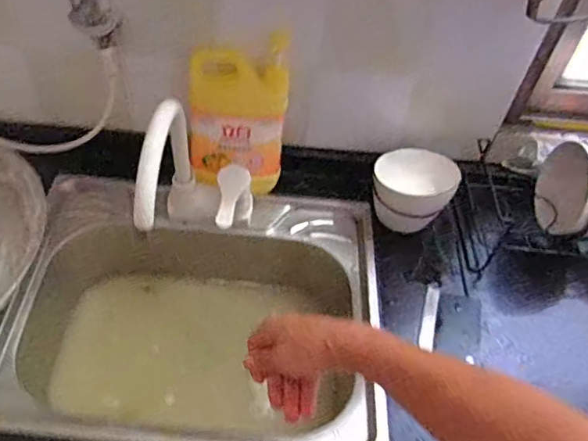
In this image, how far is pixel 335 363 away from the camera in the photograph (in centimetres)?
45.8

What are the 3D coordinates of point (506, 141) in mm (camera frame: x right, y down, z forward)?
(325, -121, 857)

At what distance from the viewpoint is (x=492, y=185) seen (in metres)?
0.84

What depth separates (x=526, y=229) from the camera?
0.84m

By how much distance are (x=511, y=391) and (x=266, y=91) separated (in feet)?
1.78

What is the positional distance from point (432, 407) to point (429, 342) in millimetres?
365

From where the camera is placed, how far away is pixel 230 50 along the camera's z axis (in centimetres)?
74.7

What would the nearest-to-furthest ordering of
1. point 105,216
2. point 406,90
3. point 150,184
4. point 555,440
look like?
point 555,440, point 150,184, point 406,90, point 105,216

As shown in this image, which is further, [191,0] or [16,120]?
[16,120]

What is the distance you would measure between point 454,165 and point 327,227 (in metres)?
0.21

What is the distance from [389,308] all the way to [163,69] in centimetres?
47.2

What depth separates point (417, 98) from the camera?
30.97 inches

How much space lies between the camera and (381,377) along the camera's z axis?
43.0 centimetres

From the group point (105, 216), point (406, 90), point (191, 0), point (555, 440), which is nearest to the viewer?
point (555, 440)

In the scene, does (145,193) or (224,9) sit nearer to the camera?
(145,193)

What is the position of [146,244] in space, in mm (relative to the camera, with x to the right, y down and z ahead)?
(-251, 41, 886)

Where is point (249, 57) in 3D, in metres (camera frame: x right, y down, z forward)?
(-0.066, -0.229, 0.753)

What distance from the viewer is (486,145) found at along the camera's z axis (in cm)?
82.1

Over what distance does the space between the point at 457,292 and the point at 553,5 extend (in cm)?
39.0

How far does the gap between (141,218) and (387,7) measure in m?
0.42

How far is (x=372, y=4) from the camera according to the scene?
27.89 inches

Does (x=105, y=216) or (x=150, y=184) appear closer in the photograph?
(x=150, y=184)

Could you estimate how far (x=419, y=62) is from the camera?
0.75 m
